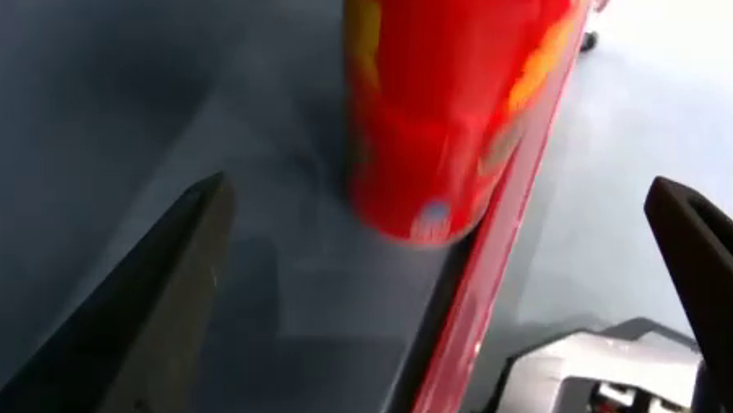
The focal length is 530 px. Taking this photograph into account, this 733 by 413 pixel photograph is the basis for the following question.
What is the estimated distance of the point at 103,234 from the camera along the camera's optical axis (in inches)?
9.55

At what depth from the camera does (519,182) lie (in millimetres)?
268

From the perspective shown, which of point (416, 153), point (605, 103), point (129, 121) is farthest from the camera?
point (605, 103)

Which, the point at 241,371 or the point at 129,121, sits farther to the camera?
the point at 129,121

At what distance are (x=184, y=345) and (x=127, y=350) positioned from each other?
0.020m

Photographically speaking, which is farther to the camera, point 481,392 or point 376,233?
point 481,392

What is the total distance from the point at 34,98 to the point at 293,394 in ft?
0.633

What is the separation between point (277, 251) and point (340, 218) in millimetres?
31

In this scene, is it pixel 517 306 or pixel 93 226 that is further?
pixel 517 306

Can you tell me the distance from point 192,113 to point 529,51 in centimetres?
18.7

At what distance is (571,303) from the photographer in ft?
3.849

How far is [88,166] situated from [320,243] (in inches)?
4.54

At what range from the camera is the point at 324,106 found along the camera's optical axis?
0.876ft

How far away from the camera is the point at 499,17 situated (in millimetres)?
115

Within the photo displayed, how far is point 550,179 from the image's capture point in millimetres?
1283

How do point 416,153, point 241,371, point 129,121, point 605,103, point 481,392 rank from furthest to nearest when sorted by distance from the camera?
point 605,103 > point 481,392 > point 129,121 > point 241,371 > point 416,153

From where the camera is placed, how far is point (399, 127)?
6.30 inches

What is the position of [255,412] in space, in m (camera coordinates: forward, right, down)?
(0.210, -0.043, 0.081)

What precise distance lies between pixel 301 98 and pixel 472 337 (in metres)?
0.143

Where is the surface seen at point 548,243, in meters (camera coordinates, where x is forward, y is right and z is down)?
(1.222, 0.428, 0.087)

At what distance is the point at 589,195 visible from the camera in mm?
1273

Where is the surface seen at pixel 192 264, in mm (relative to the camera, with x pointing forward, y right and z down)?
(107, -34, 11)

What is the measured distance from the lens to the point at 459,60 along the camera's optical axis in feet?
0.421
